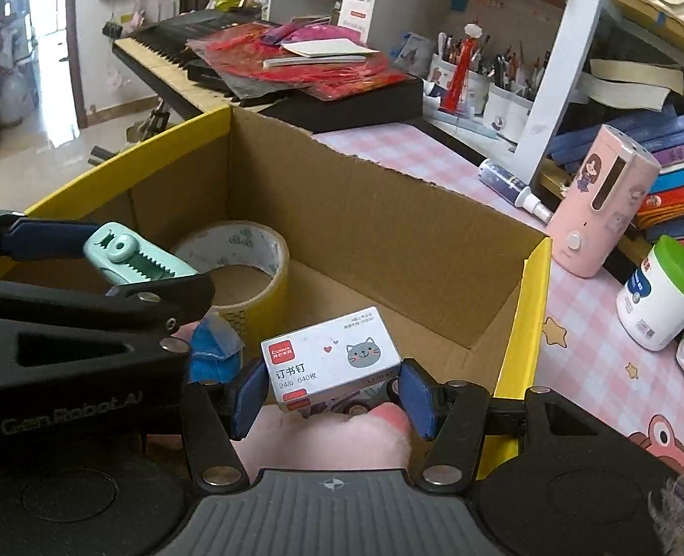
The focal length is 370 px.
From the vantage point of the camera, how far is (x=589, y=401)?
0.261 metres

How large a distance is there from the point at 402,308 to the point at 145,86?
8.424ft

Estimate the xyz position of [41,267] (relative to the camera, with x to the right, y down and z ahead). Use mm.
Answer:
(-163, -5, 156)

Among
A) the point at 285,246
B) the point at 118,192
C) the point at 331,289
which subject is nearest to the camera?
the point at 118,192

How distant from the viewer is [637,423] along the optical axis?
24.9 centimetres

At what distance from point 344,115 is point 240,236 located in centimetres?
31.5

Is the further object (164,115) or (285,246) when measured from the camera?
(164,115)

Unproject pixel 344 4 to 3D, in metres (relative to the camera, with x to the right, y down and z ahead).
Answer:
(0.011, -0.617, 0.684)

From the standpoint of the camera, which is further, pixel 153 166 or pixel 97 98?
pixel 97 98

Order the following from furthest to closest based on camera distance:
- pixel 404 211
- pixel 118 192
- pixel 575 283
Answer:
1. pixel 575 283
2. pixel 404 211
3. pixel 118 192

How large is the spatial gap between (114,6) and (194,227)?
2.373 m

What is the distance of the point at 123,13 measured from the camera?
157.5 centimetres

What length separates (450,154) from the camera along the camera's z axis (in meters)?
0.525

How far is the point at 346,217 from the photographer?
25.8cm

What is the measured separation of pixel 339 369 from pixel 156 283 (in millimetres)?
73

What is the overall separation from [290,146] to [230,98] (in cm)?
35.6

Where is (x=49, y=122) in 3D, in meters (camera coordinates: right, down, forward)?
(-2.166, -1.162, 1.982)

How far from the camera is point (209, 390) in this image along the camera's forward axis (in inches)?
3.63

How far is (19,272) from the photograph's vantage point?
0.142 m

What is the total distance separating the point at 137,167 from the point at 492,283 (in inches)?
9.21

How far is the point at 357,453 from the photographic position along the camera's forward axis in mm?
131

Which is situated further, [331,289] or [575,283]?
[575,283]

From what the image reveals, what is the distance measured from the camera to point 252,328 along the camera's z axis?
0.764ft
